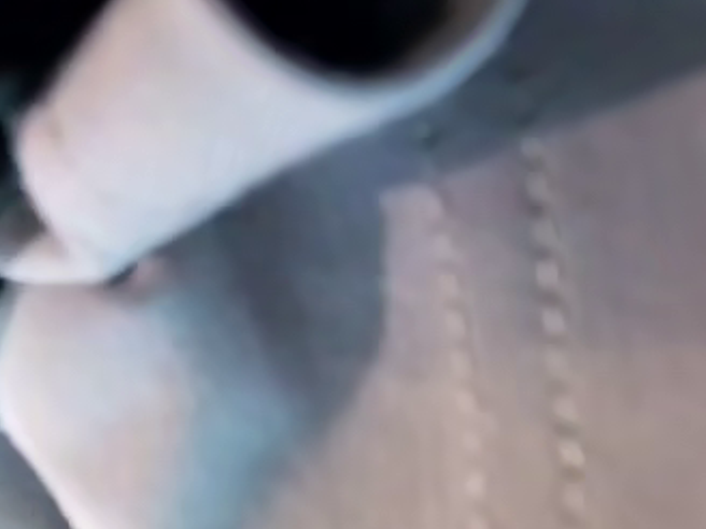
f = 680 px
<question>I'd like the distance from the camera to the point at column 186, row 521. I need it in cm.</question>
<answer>8.2</answer>
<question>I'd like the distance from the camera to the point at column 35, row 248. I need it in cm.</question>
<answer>7.6</answer>
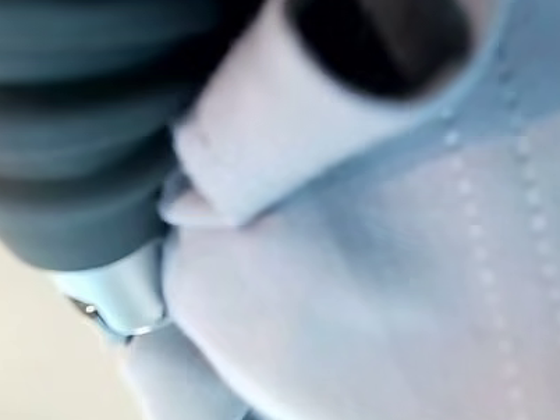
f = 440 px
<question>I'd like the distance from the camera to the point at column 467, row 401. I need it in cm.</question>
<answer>9.5</answer>
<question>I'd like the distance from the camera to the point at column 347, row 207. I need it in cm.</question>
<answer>7.1</answer>
